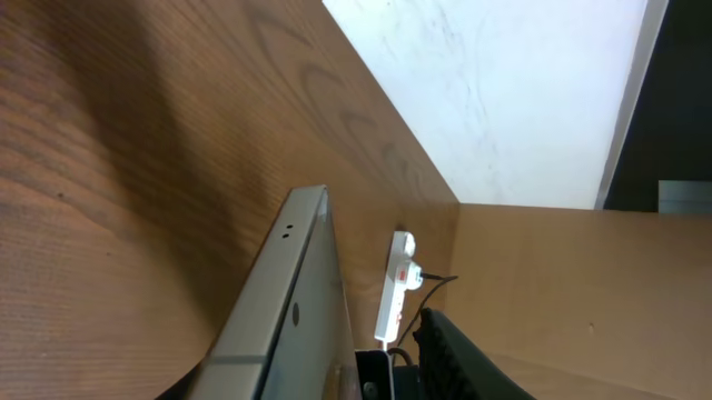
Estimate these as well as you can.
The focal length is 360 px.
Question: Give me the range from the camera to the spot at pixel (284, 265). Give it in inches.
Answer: 2.6 in

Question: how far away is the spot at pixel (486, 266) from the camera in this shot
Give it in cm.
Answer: 102.0 cm

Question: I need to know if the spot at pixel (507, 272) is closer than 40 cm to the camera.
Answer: no

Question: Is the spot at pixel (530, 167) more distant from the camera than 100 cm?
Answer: no

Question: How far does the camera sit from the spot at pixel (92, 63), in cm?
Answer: 25.0 cm

